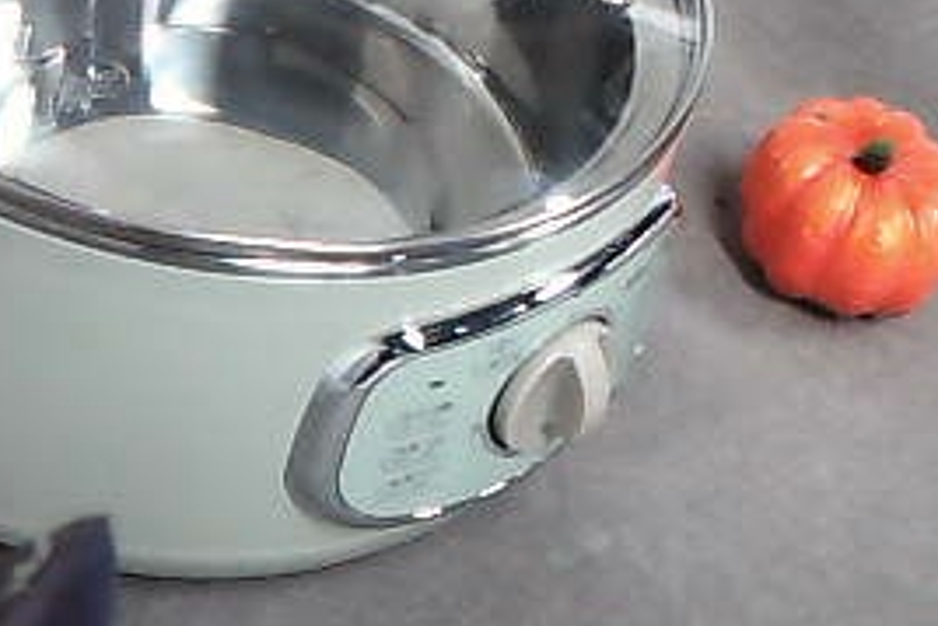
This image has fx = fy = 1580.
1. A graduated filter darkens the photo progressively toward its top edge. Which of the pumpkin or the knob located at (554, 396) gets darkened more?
the pumpkin
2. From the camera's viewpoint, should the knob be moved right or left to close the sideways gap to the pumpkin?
right
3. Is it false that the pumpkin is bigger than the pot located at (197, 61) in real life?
yes
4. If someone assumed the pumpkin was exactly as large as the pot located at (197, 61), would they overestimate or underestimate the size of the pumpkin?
overestimate
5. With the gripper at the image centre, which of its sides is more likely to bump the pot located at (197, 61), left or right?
left
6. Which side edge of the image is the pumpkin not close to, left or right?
left
